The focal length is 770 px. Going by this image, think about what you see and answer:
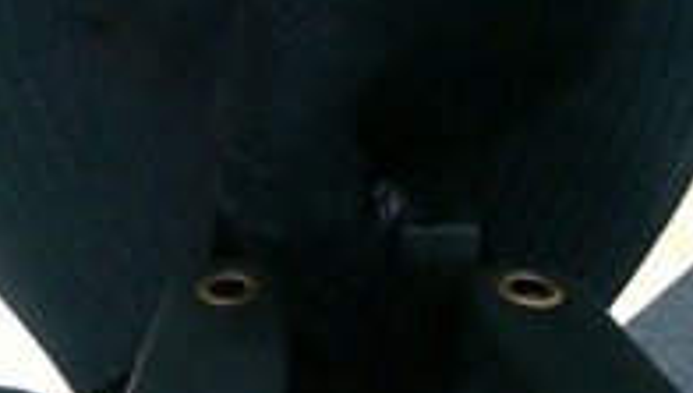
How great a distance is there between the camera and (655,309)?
3.670 feet

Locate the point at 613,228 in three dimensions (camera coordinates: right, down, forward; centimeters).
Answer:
(5.0, 0.6, 15.2)

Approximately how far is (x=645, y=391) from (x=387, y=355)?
0.095 feet

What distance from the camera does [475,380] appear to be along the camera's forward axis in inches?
3.12

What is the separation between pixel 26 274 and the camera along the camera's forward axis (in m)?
0.145

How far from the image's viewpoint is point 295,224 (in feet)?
0.263

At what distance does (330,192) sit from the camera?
0.264 ft

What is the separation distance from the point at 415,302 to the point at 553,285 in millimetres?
14

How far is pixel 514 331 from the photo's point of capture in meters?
0.074

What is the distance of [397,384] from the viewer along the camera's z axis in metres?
0.089

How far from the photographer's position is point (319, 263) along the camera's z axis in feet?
0.266

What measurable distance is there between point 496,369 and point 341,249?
19 mm

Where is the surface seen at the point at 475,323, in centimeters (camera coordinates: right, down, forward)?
(1.2, 1.2, 7.7)

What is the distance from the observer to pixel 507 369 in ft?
0.231

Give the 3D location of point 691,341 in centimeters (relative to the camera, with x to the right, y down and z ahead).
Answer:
(46.8, 19.6, 113.3)
